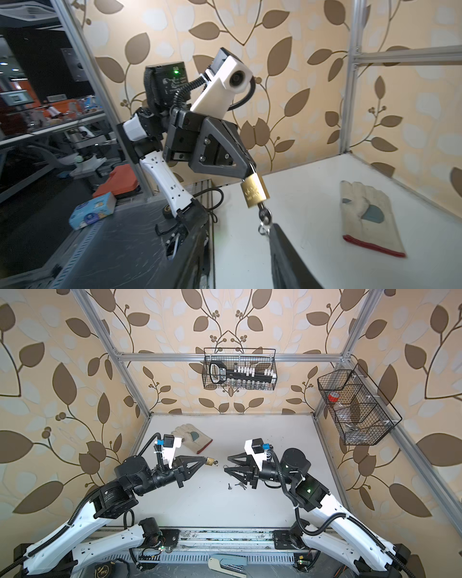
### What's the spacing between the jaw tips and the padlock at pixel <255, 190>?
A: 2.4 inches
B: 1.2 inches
A: 2.4 inches

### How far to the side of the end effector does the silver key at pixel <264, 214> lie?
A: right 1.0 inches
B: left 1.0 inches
A: right 1.0 inches

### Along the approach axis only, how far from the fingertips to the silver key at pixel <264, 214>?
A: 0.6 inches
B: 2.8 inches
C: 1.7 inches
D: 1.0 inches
C: 1.7 inches

